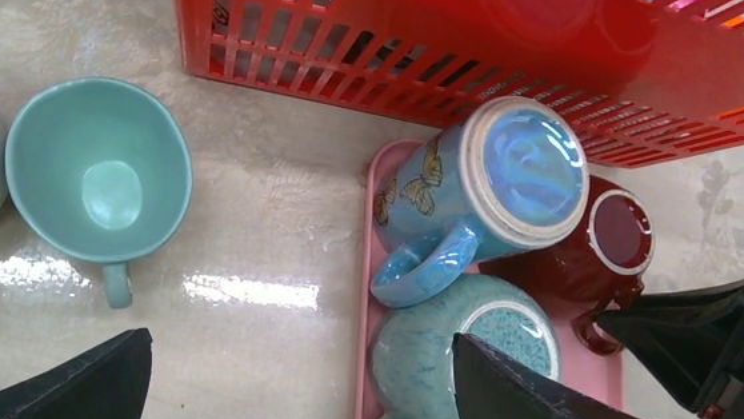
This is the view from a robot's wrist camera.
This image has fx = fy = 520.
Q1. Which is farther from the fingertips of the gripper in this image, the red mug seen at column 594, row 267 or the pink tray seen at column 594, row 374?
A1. pink tray

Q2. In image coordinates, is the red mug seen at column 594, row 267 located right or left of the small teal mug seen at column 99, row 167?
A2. right

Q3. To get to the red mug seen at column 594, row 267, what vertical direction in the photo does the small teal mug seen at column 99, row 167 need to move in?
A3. down

